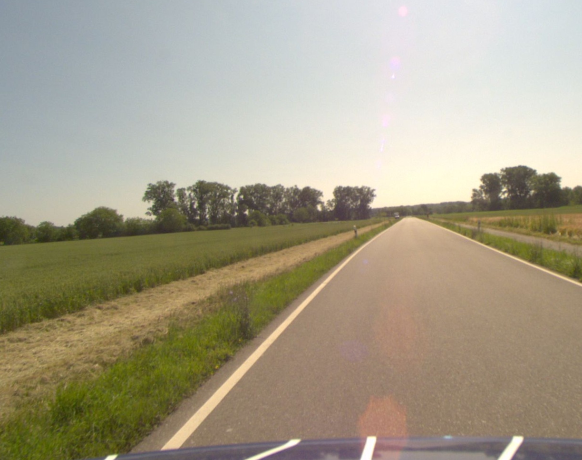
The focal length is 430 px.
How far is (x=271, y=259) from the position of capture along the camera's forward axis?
25.2 meters

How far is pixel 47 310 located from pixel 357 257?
9697mm

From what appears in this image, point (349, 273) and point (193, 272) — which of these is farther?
point (193, 272)

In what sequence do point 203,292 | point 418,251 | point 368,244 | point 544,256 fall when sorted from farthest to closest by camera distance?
1. point 368,244
2. point 418,251
3. point 203,292
4. point 544,256

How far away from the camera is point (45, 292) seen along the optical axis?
1419 cm

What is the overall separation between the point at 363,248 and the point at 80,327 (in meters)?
12.4

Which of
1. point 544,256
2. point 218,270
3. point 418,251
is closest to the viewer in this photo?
point 544,256

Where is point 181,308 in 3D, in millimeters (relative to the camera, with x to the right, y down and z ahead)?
(-2688, 2044, 12171)

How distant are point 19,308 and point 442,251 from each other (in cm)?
1358

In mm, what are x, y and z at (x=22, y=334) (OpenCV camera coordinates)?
(-6055, 2426, 11591)

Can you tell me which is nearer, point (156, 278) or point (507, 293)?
point (507, 293)

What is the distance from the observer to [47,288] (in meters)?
15.5

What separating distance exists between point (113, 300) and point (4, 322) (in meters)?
3.70

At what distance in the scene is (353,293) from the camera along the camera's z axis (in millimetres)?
9227

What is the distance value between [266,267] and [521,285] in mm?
13622

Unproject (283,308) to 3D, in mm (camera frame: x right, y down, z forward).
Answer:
(-44, 1356, 7653)

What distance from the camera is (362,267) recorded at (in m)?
13.4

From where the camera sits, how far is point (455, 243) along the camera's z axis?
20.7 m

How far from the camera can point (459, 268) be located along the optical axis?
12.1 meters

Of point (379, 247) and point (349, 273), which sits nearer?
point (349, 273)

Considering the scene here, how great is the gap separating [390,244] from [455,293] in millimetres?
13339

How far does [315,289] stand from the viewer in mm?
10040

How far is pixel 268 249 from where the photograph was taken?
29557mm
